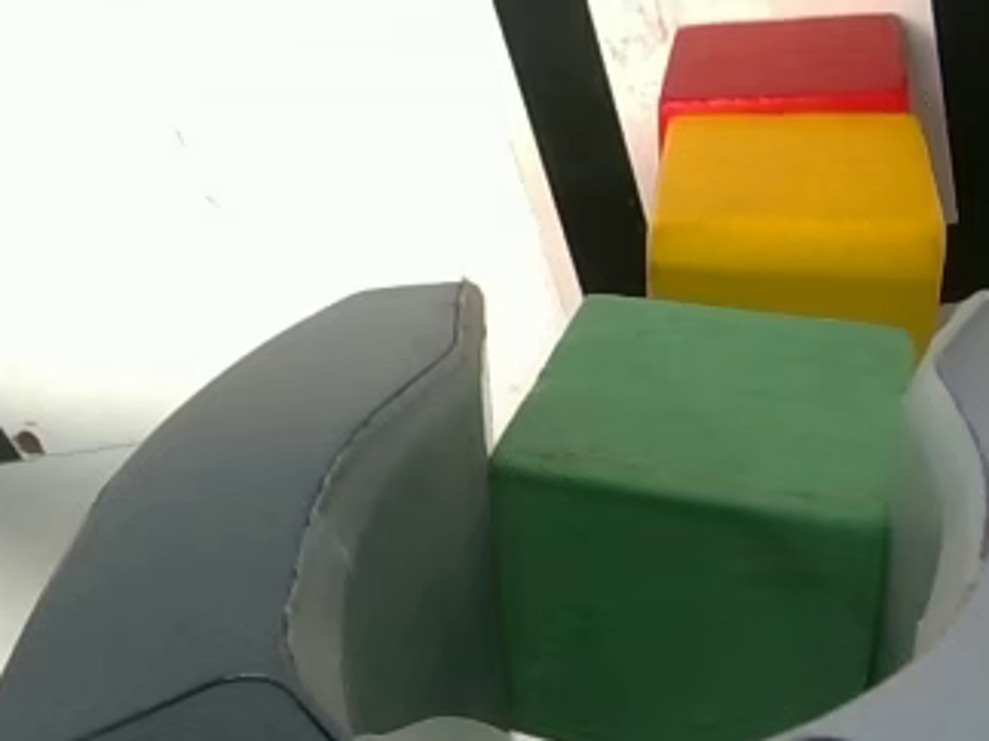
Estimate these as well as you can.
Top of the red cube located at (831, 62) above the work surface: 0.039 meters
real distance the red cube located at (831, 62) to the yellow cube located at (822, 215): 0.051 meters
